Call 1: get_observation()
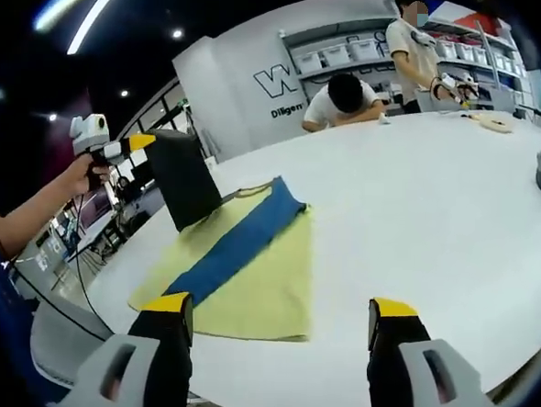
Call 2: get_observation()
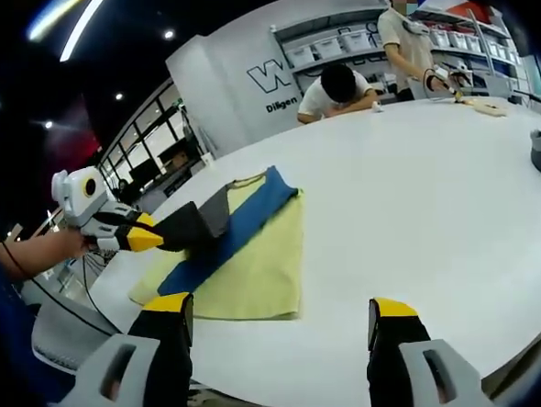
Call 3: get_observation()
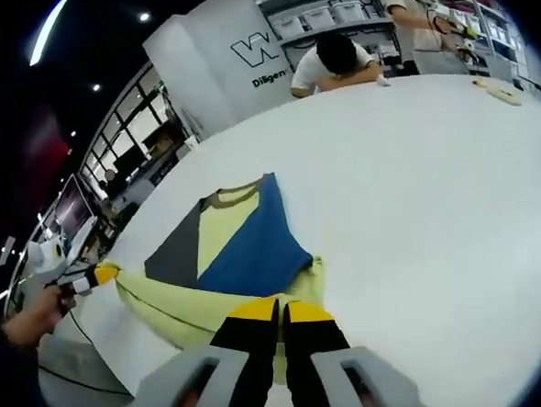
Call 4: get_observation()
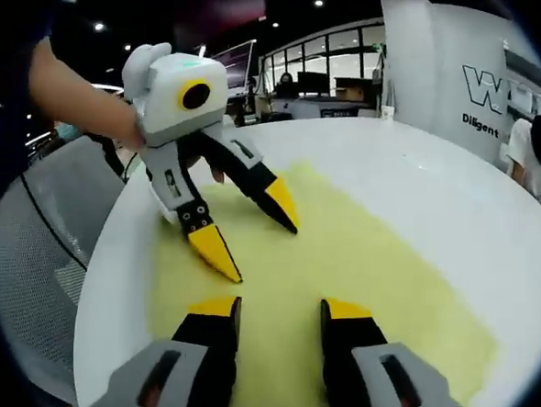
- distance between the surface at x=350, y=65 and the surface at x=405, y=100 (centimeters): 190
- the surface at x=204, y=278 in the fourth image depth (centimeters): 14
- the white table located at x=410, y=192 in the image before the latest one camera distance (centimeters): 20
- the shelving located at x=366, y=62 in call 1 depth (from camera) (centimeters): 149
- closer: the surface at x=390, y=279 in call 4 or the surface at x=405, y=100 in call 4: surface at x=390, y=279 in call 4
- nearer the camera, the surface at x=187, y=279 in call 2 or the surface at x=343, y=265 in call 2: surface at x=343, y=265 in call 2
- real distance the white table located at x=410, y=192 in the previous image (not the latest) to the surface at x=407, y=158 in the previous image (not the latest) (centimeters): 9
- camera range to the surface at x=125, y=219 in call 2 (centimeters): 22
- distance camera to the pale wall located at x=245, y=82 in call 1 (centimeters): 248
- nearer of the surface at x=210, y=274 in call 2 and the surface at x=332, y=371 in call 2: surface at x=332, y=371 in call 2
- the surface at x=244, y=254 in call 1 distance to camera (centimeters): 31
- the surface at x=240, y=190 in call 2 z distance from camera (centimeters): 53
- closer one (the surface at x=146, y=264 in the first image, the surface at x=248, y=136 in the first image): surface at x=146, y=264 in the first image
